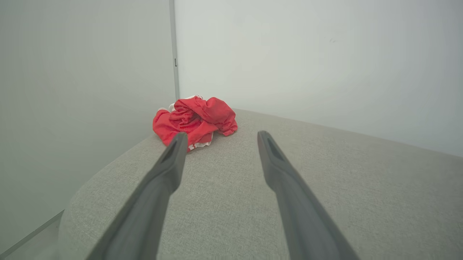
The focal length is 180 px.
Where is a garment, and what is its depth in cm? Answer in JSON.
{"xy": [197, 120], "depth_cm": 37.1}
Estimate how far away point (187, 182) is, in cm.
29.5
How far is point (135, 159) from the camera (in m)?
0.36
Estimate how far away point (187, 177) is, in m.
0.30
